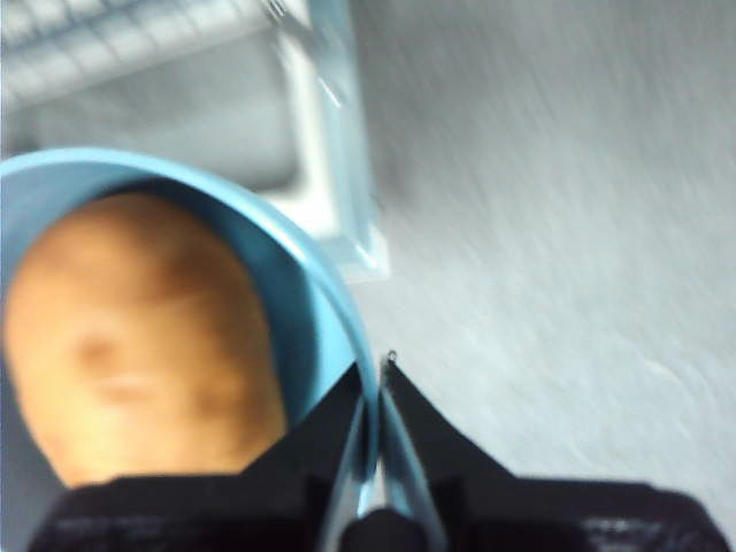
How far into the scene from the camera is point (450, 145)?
0.277 meters

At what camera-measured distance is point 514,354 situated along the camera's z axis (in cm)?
27.7

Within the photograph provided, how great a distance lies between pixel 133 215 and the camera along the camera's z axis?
0.135 metres

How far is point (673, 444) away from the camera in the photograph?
0.254 metres

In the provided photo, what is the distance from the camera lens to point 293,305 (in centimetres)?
15.3

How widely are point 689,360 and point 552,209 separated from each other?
9.6 cm

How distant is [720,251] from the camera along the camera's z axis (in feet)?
0.788

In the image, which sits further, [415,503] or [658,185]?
[658,185]

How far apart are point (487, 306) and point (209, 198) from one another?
177 mm

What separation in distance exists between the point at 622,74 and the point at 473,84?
7.0 centimetres

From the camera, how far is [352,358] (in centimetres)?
14.4

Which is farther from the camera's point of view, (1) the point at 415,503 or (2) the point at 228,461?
(2) the point at 228,461

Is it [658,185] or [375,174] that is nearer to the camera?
[658,185]

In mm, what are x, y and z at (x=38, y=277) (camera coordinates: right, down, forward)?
(-85, 1, 130)

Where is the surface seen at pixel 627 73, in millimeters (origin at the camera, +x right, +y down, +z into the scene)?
(118, -95, 245)

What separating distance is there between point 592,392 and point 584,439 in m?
0.026

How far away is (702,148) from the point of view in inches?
9.40

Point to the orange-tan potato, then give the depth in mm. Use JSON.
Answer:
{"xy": [138, 334], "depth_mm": 127}
